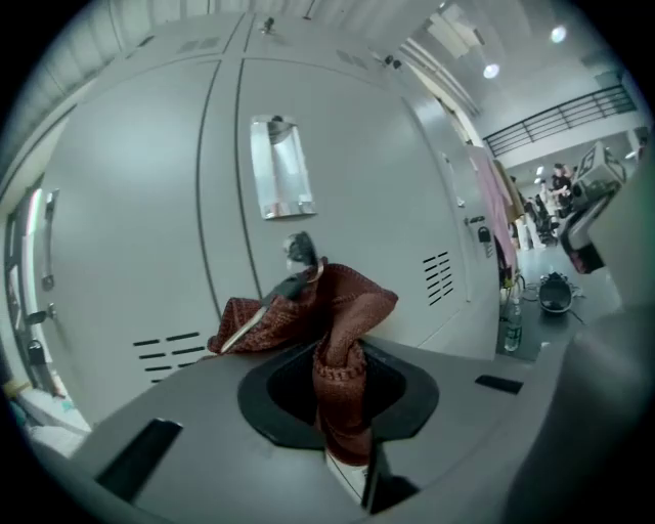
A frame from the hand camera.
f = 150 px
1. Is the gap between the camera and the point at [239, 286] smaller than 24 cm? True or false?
true
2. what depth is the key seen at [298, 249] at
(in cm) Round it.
approx. 12 cm
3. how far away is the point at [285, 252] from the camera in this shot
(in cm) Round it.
approx. 11 cm
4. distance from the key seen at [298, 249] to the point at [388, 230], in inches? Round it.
approx. 4 in
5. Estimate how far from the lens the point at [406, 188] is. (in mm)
approx. 169 mm
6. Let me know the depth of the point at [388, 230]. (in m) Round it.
approx. 0.15 m
